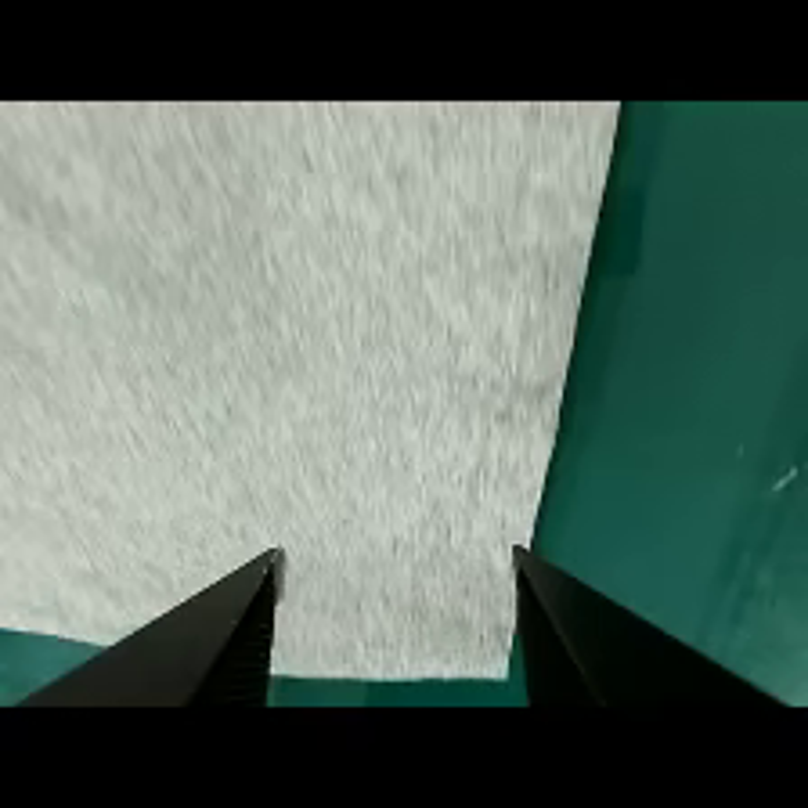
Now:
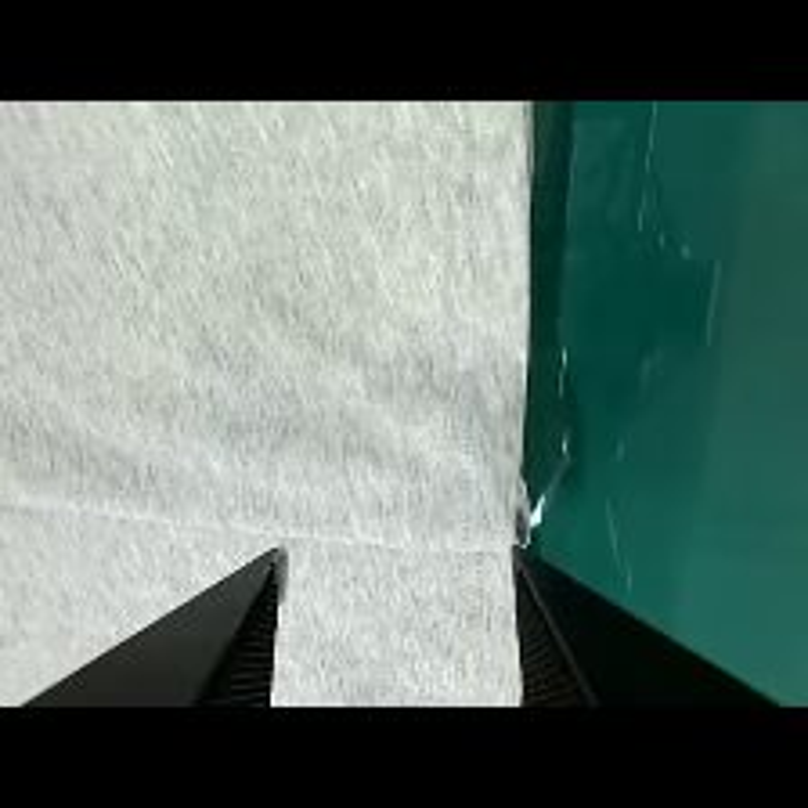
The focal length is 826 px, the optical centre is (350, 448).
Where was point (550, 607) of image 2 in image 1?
on the gripper
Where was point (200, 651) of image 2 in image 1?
on the gripper
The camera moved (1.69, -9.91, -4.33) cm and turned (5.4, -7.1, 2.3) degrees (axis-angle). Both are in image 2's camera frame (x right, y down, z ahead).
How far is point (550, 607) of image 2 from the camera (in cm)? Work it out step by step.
Match in image 1: it moves with the camera, so can't triangulate
Depth ≈ 14.7 cm
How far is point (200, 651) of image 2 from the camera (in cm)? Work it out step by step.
Match in image 1: it moves with the camera, so can't triangulate
Depth ≈ 12.2 cm
